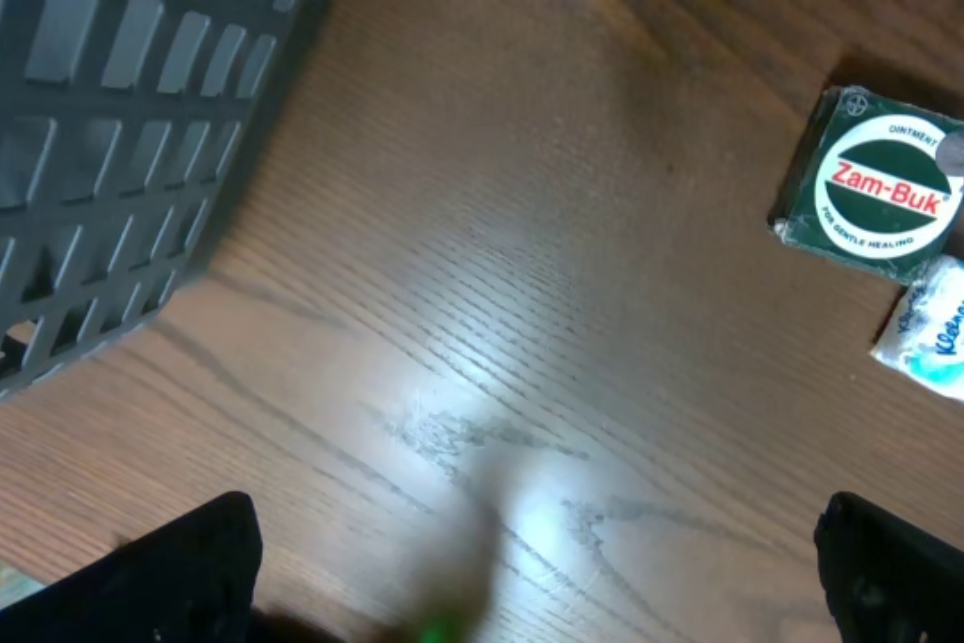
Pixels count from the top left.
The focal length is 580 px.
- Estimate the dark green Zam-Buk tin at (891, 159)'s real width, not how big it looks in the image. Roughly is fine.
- 65 mm
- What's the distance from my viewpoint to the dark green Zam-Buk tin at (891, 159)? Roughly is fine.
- 226 mm
